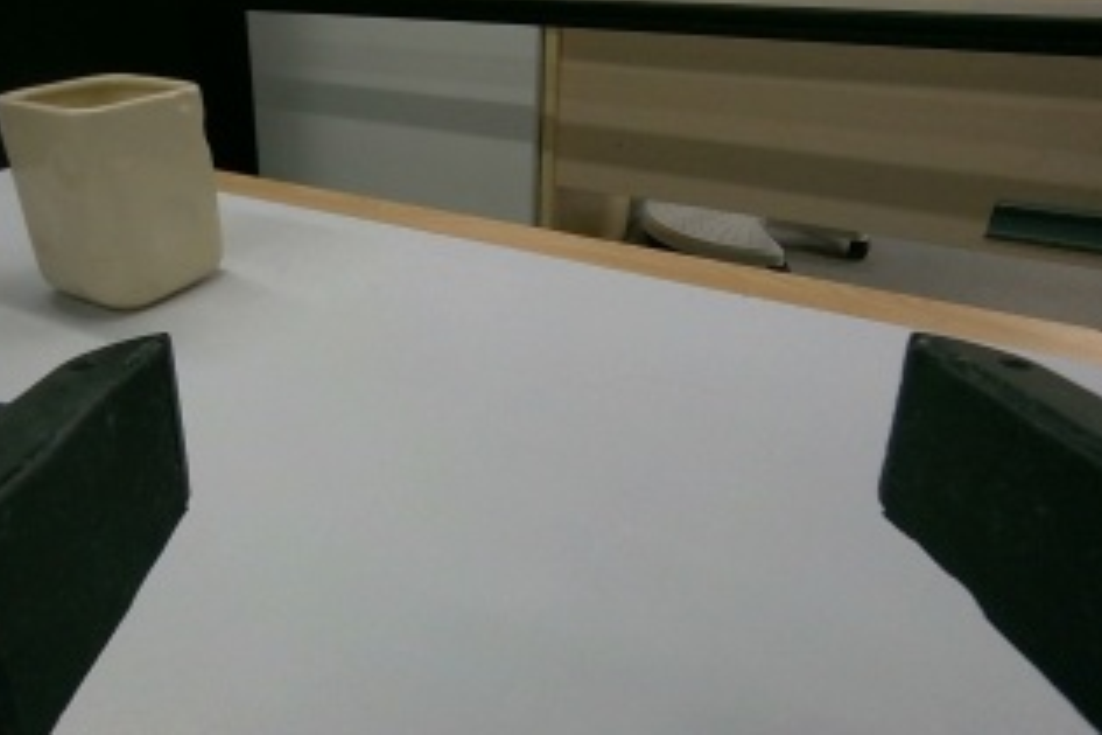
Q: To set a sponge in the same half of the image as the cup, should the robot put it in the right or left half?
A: left
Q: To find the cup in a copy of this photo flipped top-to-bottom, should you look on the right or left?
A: left
